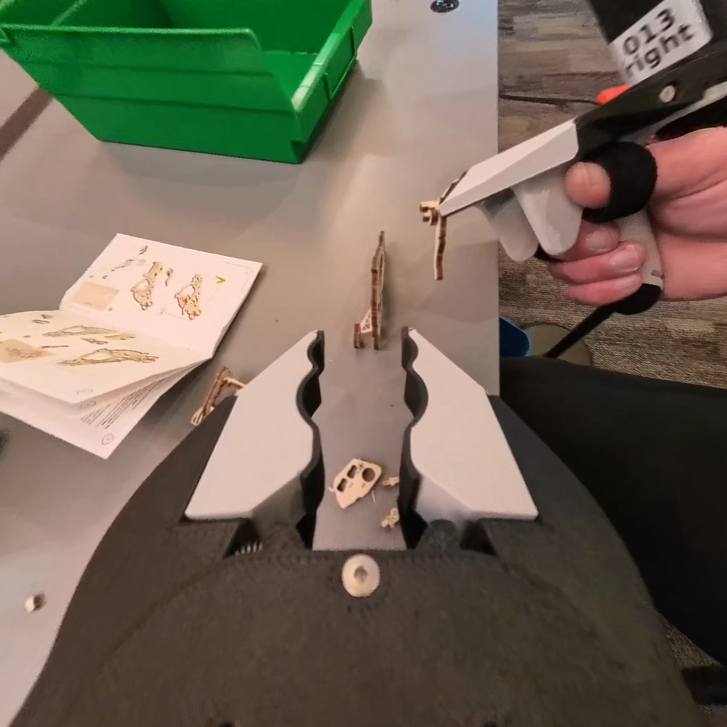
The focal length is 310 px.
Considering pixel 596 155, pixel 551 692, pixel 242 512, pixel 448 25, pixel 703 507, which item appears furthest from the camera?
pixel 448 25

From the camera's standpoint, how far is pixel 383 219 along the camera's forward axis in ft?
0.872

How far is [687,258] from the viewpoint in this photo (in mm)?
180

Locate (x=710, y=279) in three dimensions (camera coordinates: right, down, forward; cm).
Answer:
(20.2, -4.9, 17.7)

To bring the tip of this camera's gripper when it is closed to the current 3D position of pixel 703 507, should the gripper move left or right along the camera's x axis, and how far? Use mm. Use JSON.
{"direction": "right", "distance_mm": 246}

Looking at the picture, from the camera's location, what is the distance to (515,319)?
3.116ft

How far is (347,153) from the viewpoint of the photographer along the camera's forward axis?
0.992 feet

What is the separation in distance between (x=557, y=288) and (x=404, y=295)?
0.956 meters

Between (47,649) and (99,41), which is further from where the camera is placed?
(99,41)

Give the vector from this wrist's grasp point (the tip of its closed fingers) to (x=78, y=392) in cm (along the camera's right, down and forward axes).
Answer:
(-14.8, 3.1, 0.6)

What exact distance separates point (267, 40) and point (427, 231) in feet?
1.154

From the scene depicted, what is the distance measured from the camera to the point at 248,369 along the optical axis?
227 mm

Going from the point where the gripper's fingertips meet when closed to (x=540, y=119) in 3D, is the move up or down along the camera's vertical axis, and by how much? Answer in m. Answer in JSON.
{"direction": "up", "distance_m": 1.005}

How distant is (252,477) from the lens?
0.069 metres

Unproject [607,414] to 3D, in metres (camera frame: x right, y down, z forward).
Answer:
(0.212, 0.044, 0.266)

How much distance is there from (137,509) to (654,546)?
0.332 metres

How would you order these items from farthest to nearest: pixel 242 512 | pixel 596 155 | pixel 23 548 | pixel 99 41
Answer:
pixel 99 41 > pixel 23 548 > pixel 596 155 > pixel 242 512

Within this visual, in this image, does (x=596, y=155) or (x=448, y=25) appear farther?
(x=448, y=25)

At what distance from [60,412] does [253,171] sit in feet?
0.873

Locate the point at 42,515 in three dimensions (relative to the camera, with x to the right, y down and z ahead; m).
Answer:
(-0.213, 0.101, 0.203)

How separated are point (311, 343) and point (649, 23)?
0.251m

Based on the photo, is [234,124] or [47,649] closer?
[47,649]

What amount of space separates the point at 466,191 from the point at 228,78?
0.749ft

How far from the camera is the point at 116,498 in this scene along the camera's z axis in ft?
0.661

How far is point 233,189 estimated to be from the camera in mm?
302

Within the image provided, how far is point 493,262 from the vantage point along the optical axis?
0.779ft

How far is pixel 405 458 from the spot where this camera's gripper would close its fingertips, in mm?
87
